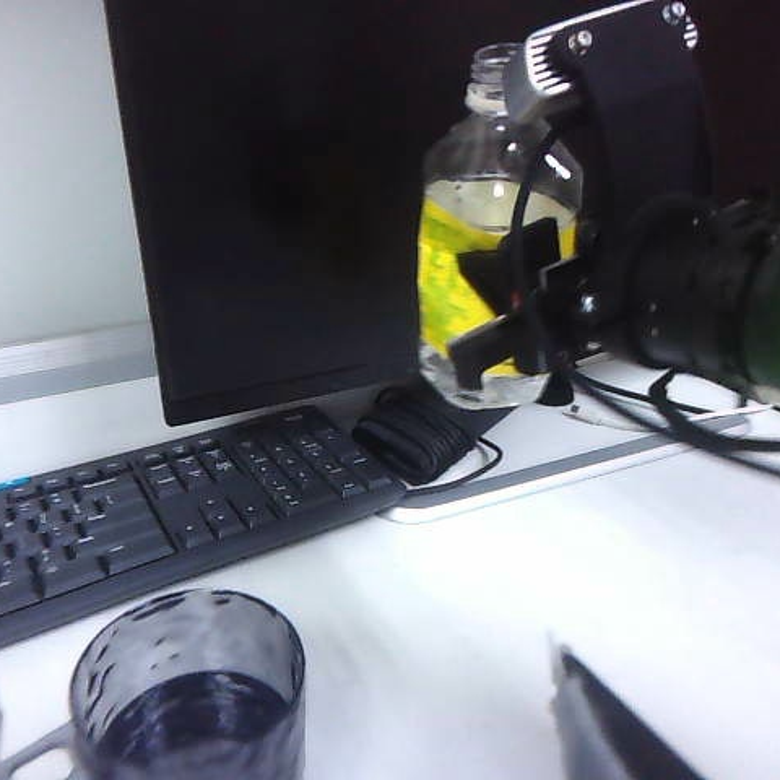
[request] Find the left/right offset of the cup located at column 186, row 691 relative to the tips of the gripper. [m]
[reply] left by 0.053 m
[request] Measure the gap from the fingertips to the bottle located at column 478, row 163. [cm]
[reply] 26.5 cm
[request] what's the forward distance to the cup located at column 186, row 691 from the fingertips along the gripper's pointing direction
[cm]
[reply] 13.1 cm
